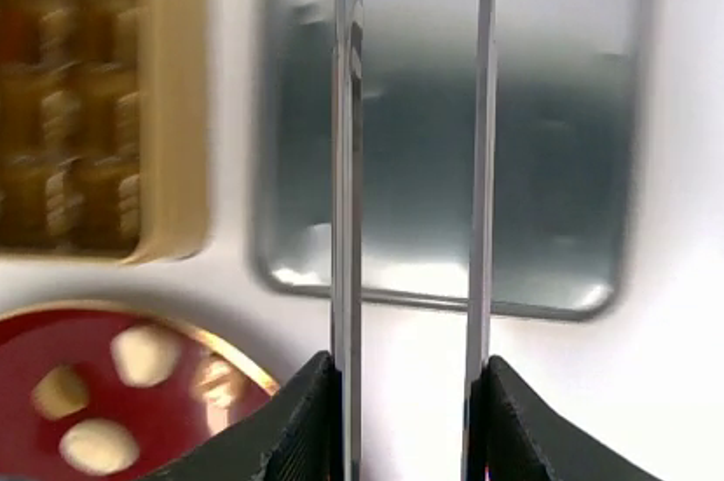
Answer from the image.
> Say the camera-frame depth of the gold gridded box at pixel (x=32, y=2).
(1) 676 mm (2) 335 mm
(2)
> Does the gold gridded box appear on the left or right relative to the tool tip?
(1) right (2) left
(2)
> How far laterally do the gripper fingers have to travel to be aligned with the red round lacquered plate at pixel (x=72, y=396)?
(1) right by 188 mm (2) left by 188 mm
(2)
